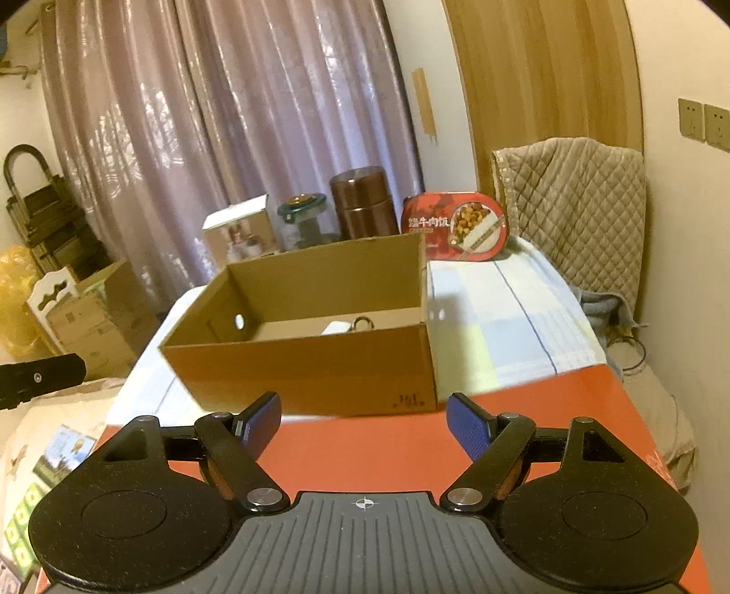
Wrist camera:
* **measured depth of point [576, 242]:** 66 centimetres
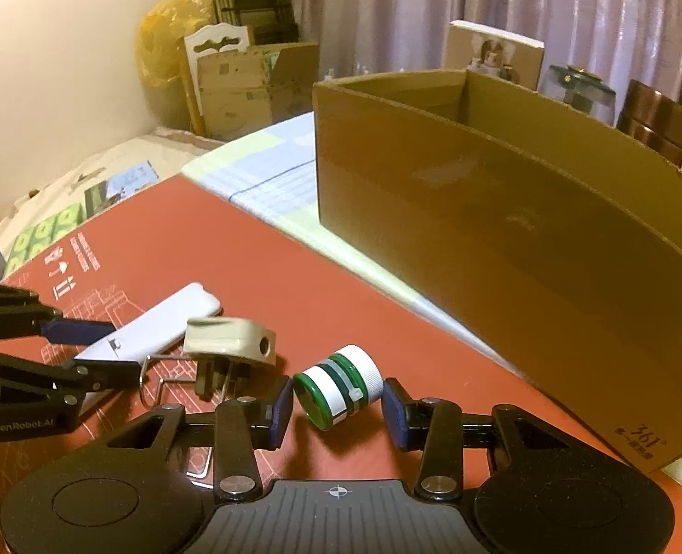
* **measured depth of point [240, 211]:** 33 centimetres
